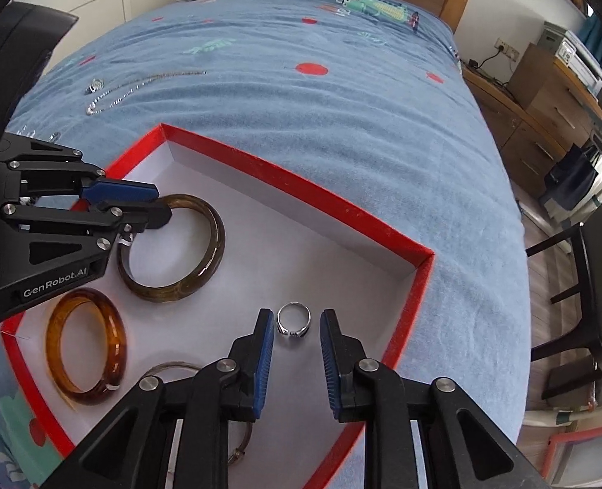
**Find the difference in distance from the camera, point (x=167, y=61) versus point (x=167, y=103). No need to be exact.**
6 cm.

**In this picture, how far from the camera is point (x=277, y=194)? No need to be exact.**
15 cm.

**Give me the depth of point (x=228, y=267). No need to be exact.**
15 cm.

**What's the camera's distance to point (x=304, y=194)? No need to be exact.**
14 cm.

